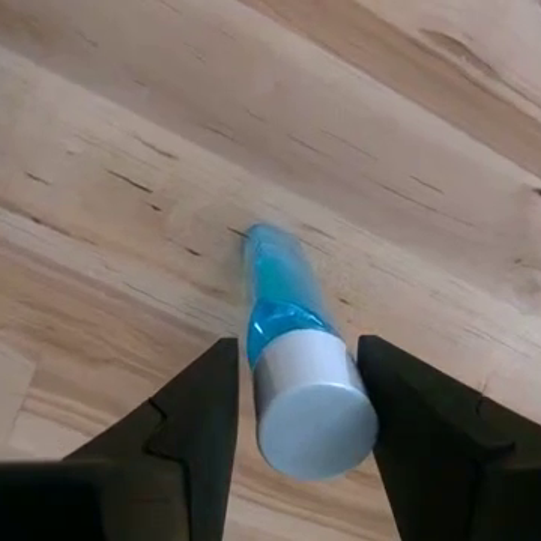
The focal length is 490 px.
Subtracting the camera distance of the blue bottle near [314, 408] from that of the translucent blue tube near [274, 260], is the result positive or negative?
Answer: positive
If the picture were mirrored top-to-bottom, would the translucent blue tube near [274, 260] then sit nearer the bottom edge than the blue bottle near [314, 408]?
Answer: yes
